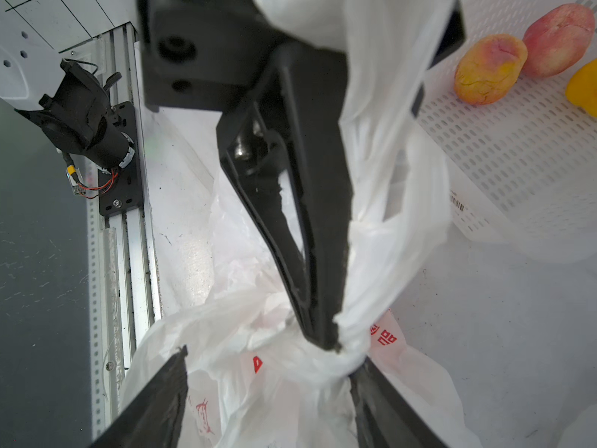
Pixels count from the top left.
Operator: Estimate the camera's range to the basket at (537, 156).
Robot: Around 37.8 centimeters.
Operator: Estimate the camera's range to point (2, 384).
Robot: Around 28.6 centimeters.
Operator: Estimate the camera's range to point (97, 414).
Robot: Around 28.1 centimeters.
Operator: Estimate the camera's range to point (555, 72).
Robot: Around 37.1 centimeters.
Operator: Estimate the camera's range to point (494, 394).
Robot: Around 29.7 centimeters.
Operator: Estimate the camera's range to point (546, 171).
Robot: Around 37.1 centimeters.
